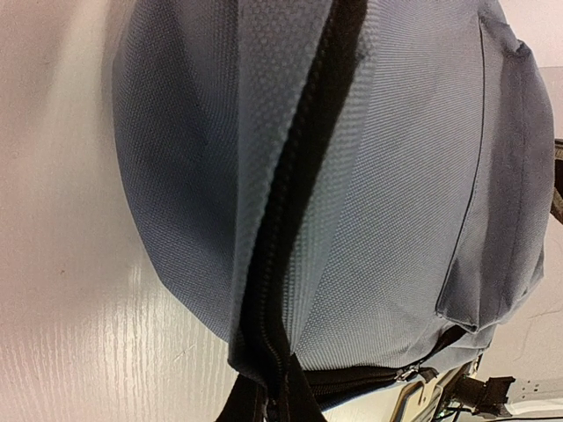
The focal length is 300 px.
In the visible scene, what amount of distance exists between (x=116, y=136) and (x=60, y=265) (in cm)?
5.9

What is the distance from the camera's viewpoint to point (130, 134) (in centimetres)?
9.7

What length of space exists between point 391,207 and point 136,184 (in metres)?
0.105

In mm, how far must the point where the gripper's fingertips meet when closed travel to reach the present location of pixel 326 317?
24

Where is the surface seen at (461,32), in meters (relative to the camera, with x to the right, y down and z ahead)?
(0.135, -0.125, 0.161)

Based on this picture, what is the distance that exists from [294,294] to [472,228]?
170 millimetres

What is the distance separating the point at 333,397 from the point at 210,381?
0.237 feet

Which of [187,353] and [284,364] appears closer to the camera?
[284,364]

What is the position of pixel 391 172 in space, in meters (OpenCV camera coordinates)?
(0.051, -0.014, 0.124)

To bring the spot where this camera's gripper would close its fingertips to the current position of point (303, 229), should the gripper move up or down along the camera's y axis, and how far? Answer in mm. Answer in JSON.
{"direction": "up", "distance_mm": 47}

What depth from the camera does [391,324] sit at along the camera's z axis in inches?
5.06

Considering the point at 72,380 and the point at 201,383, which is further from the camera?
the point at 201,383

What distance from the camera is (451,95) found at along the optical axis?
15.4 centimetres

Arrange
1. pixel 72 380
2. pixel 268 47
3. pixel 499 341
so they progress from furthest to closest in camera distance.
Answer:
pixel 499 341
pixel 72 380
pixel 268 47

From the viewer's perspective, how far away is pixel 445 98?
15.1cm

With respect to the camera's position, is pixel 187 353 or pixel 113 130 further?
pixel 187 353

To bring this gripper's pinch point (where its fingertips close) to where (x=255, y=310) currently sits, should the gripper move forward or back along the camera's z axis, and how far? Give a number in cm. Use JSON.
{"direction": "back", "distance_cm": 3.1}

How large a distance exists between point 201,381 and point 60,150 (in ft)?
0.455

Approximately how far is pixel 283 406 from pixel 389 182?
0.097 metres

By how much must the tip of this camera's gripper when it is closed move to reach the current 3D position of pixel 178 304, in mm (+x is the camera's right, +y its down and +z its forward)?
(-48, -3, 44)

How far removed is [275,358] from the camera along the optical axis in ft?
0.225

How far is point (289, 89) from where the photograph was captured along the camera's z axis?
5.1cm

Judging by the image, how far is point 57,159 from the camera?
0.099 m

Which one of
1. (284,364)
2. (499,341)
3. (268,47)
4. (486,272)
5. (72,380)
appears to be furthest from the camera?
(499,341)

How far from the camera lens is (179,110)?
86mm

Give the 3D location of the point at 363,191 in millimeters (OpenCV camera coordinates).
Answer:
(35, -6, 114)

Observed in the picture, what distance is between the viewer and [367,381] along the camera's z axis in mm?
128
